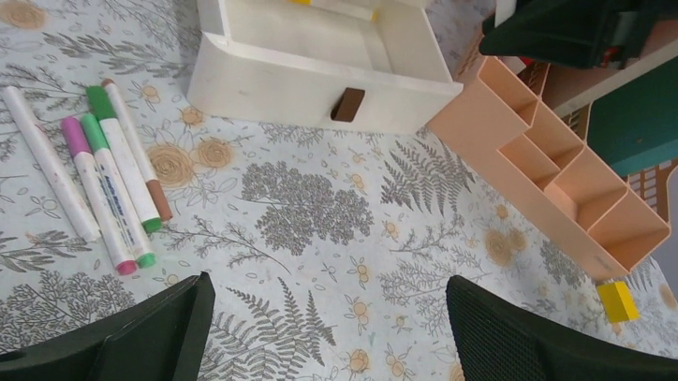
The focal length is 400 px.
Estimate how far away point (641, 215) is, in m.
0.504
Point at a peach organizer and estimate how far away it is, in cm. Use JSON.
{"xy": [495, 125], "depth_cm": 45.0}
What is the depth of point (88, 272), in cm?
26.5
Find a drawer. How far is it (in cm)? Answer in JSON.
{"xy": [352, 51], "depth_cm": 46.8}
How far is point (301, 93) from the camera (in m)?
0.352
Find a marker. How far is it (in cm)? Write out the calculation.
Position in the image: (79, 214)
Endpoints: (7, 87), (93, 240)
Span in pixels = √((93 - 7)² + (240 - 87)²) = 176 px
Real span ≈ 12.5 cm
Distance from the camera = focal length × real span / span in pixels = 400 × 12.5 / 176 = 28.4 cm
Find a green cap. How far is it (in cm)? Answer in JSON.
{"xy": [98, 97], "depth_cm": 30.2}
